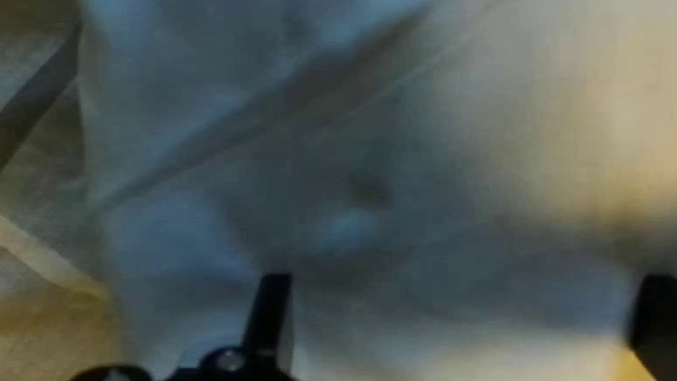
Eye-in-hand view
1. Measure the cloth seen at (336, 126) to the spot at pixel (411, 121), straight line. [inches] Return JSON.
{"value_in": 0.7}
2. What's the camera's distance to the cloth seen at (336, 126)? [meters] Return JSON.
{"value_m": 0.152}
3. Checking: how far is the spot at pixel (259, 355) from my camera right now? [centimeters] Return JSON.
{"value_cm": 11.9}
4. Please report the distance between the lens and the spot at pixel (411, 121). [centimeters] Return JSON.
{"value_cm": 14.8}
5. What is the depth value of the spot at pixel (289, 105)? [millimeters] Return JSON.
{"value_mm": 153}
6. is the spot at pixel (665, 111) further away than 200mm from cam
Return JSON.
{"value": false}
